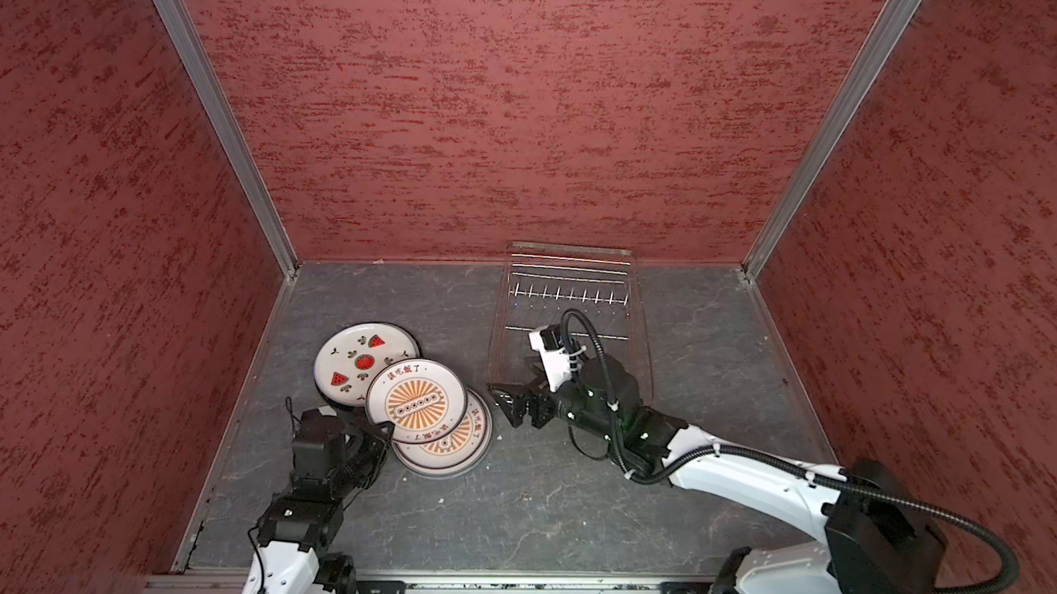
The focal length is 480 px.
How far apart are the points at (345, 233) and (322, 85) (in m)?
0.377
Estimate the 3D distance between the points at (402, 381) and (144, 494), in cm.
43.5
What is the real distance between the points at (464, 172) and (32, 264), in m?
0.729
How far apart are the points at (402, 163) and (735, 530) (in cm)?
95.8
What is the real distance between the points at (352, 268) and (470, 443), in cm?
58.2
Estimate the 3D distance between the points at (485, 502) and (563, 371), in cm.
32.0
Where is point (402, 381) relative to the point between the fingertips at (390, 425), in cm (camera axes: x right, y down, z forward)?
0.9, -6.8, 6.7
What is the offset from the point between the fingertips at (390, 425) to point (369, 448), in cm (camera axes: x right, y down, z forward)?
-0.8, 1.0, -10.2
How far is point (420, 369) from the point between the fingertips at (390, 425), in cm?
12.7
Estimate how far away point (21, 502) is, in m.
0.566
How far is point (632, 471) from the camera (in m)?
0.603
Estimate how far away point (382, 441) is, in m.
0.724
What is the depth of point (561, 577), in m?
0.798
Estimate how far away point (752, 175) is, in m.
1.086
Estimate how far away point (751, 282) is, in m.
1.293
